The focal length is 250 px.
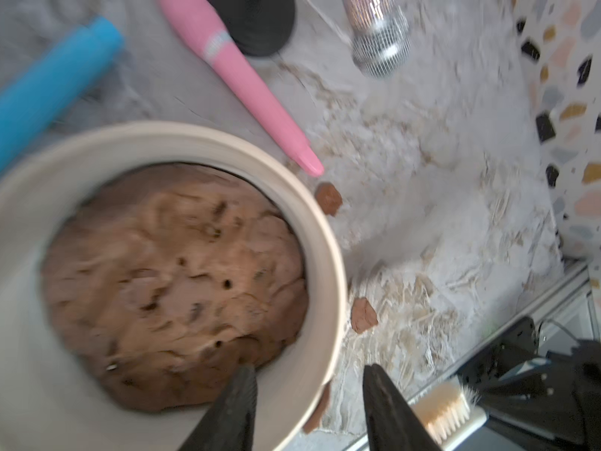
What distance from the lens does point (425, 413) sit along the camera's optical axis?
0.662 feet

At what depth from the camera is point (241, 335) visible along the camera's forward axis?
210 millimetres

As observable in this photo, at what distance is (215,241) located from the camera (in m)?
0.198

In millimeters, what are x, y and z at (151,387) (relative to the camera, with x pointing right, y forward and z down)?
(-113, 193, 115)

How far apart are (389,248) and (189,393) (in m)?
0.302

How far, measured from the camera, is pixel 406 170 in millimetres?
389

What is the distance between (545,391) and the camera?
19.0 cm

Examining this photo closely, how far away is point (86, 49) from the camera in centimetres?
25.3

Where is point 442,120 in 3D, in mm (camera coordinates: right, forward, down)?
(233, 409, -160)

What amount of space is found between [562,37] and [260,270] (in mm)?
673

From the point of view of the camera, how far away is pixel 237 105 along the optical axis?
315 millimetres

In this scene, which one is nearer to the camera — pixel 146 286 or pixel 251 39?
pixel 146 286

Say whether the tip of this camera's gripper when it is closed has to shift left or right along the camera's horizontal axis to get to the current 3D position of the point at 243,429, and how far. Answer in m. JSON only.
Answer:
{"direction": "left", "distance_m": 0.021}

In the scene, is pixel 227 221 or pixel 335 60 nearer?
pixel 227 221

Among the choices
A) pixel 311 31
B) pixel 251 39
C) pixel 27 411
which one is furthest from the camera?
pixel 311 31

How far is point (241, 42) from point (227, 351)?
1.016 feet

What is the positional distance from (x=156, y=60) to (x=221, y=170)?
0.607 feet

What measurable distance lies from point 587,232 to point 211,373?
750 mm

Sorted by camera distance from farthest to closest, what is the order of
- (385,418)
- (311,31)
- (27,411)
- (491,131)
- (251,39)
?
(491,131) → (311,31) → (251,39) → (27,411) → (385,418)

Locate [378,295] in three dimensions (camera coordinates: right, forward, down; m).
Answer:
(0.120, 0.375, 0.101)

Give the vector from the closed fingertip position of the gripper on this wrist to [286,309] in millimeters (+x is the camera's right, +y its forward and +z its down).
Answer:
(-17, 125, 15)

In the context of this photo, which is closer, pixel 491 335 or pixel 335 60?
pixel 335 60

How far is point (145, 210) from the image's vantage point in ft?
0.612

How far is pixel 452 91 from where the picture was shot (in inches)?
16.31

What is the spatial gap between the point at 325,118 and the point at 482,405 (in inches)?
13.44

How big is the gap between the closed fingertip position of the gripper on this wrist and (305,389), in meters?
0.098

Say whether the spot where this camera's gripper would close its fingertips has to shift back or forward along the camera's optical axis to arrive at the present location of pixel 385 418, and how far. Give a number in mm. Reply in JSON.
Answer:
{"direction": "back", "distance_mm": 27}
